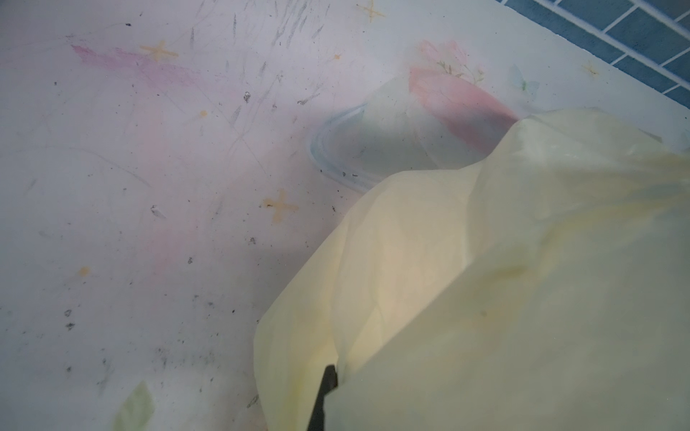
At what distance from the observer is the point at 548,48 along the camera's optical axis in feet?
1.050

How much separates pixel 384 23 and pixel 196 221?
24.8 cm

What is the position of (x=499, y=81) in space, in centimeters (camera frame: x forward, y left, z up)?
(27.4, -18.3, 15.8)

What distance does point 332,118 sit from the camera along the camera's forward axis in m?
0.199

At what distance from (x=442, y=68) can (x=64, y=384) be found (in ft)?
1.181

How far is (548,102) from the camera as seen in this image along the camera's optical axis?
29.1 cm

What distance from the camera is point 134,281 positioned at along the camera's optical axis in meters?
0.137

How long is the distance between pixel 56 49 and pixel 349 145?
0.640 feet

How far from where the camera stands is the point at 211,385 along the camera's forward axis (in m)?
0.136

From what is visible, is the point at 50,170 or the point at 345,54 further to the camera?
the point at 345,54

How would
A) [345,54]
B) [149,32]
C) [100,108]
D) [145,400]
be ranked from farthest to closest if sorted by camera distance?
[345,54] > [149,32] > [100,108] > [145,400]

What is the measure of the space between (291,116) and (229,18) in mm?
91

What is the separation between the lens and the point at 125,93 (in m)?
0.158

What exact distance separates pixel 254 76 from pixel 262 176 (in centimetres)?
7.8

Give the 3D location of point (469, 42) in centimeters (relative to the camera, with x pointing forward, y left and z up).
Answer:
(27.4, -14.9, 20.0)

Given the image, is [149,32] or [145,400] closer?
[145,400]

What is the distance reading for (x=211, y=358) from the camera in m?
0.139

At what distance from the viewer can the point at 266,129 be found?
18.1 cm

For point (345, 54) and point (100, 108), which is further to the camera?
point (345, 54)

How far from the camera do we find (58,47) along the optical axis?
0.501ft

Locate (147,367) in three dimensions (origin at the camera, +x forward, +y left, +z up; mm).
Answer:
(130, 102, -68)

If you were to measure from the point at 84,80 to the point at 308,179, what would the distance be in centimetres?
15.0

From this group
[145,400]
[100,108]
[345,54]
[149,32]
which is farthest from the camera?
[345,54]
